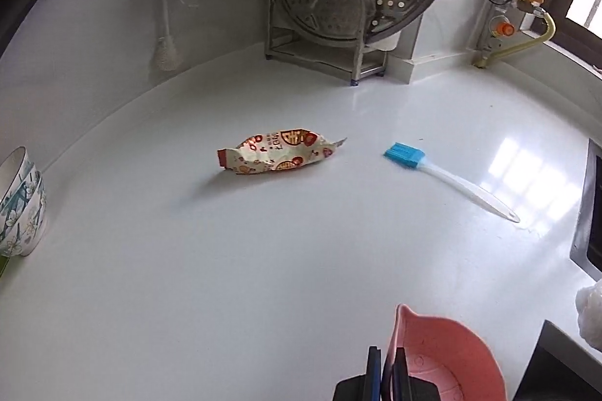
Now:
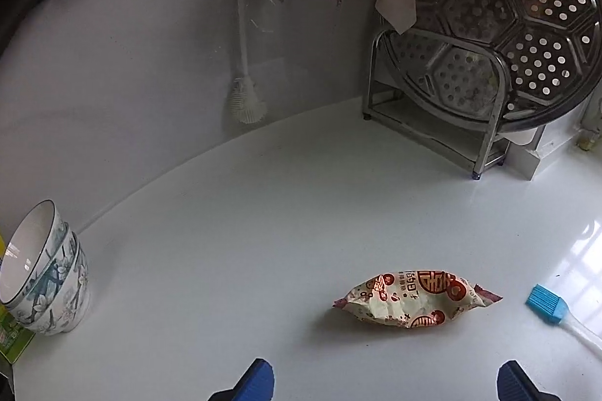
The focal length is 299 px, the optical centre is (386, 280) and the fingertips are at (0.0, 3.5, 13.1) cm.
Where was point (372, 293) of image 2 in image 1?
[244, 144]
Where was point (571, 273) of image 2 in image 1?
[438, 140]
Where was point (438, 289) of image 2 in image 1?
[297, 142]
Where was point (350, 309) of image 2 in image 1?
[230, 162]
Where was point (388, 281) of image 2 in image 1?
[258, 139]
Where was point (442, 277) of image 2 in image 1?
[300, 133]
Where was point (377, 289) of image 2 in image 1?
[248, 143]
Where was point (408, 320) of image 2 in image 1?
[273, 163]
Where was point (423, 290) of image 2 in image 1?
[286, 144]
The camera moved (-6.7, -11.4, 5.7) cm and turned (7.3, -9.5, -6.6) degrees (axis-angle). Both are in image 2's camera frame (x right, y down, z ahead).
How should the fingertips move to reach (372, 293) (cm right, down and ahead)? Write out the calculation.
Match in image 1: (244, 144)
Lens distortion: too large to triangulate
Estimated depth: about 20.6 cm
Right of the camera = (x - centre x) * depth / focal length = (372 - 386) * 20.6 / 299 = -1.0 cm
Down from the camera = (y - centre y) * depth / focal length = (293 - 280) * 20.6 / 299 = 0.9 cm
Offset = (right, down, depth) - fingertips = (-1.0, 0.9, 20.6) - (0.0, 3.5, 13.1) = (-1.0, -2.6, 7.5) cm
Is that point where the fingertips would close? no
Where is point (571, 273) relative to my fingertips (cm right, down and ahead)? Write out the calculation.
Match in image 1: (438, 140)
Lens distortion: too large to triangulate
Estimated depth: about 28.6 cm
Right of the camera: about 20.6 cm
Down from the camera: about -0.8 cm
Offset = (right, down, depth) - fingertips = (20.6, -0.8, 28.6) - (0.0, 3.5, 13.1) = (20.6, -4.3, 15.5) cm
Is that point where the fingertips would close? no
